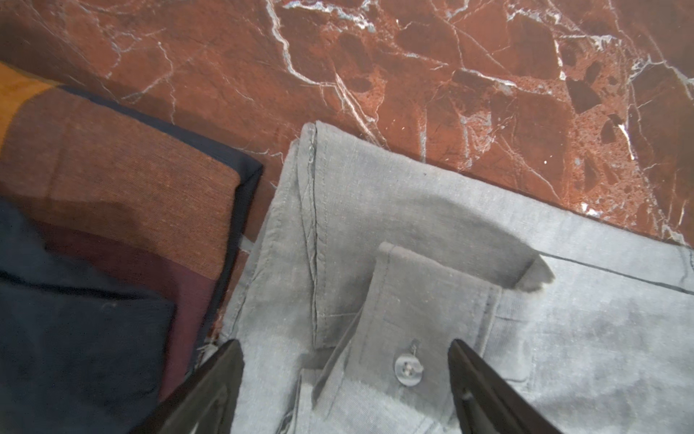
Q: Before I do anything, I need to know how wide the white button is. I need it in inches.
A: 0.4 inches
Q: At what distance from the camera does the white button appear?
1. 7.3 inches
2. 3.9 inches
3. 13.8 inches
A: 2. 3.9 inches
